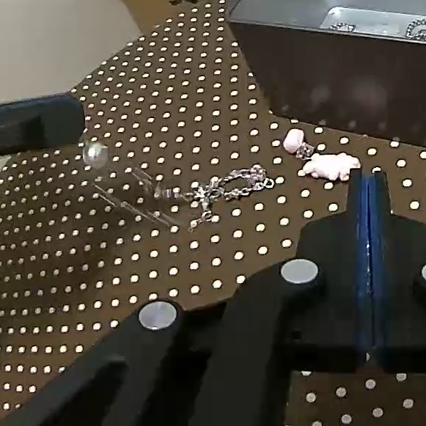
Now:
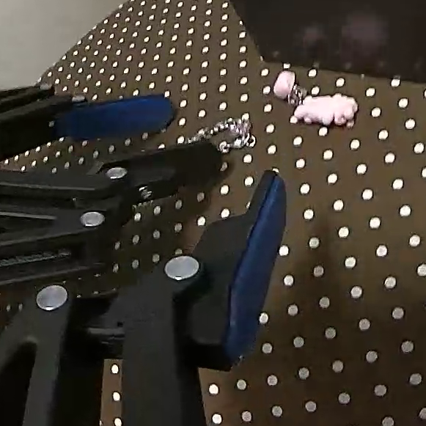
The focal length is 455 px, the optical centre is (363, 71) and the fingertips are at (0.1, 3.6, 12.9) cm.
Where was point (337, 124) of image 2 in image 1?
[342, 180]
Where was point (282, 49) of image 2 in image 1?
[291, 104]
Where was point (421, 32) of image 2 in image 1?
[422, 102]
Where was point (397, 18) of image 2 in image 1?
[401, 90]
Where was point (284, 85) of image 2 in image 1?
[294, 141]
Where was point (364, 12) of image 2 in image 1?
[370, 81]
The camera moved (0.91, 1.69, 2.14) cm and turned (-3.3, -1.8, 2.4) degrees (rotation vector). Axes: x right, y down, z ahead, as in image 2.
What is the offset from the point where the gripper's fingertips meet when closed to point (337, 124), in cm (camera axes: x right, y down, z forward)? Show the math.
In image 1: (342, 180)
Lens distortion: too large to triangulate
Depth ≈ 19.1 cm
Right of the camera = (x - centre x) * depth / focal length = (337 - 363) * 19.1 / 455 = -1.1 cm
Down from the camera = (y - centre y) * depth / focal length = (124 - 71) * 19.1 / 455 = 2.2 cm
From the fingertips = (right, down, depth) - fingertips = (-1.1, 2.2, 19.1) - (0.1, 3.6, 12.9) = (-1.2, -1.4, 6.2) cm
Would closing now pinch that exact spot? no
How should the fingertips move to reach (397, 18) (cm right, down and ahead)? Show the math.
In image 1: (401, 90)
Lens distortion: small
With the camera's turn undone = (401, 90) rotated by (3.3, 1.8, -2.4) degrees = (416, 62)
Parallax in y = 62 - 18 = 44 px
Pixels from centre = 62 - 71 = -9 px
Depth = (focal length * move down - pixels from centre * move ahead) / parallax = (455 * 1.69 - (-9) * 2.14) / 44 = (768.95 - (-19.26)) / 44 = 788.21 / 44 = 17.9 cm
Right of the camera = (x - centre x) * depth / focal length = (397 - 363) * 17.9 / 455 = 1.3 cm
Down from the camera = (y - centre y) * depth / focal length = (18 - 71) * 17.9 / 455 = -2.1 cm
From the fingertips = (right, down, depth) - fingertips = (1.3, -2.1, 17.9) - (0.1, 3.6, 12.9) = (1.2, -5.7, 5.0) cm
Would closing now pinch that exact spot? no
